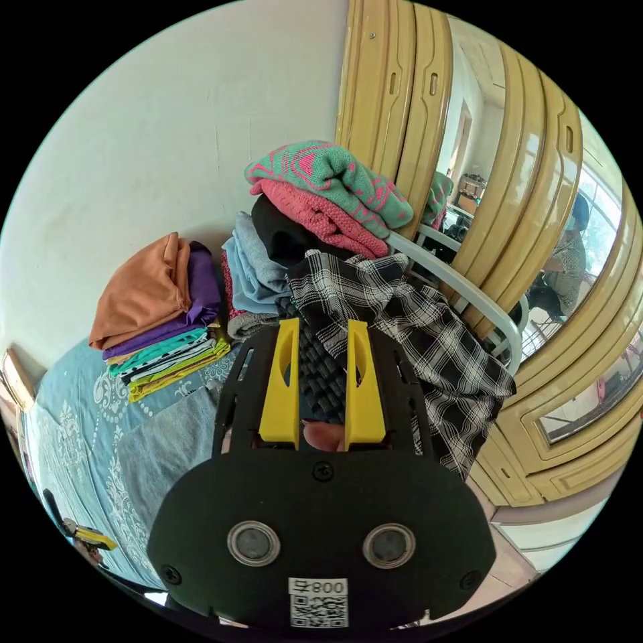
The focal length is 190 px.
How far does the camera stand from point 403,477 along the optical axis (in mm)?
41

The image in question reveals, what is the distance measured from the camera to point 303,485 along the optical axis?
0.041m

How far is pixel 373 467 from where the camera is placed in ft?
0.147

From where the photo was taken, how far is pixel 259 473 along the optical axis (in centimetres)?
4.3

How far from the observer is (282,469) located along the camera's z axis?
0.045 metres

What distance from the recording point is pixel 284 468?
1.77 inches

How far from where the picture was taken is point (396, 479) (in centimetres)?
4.1
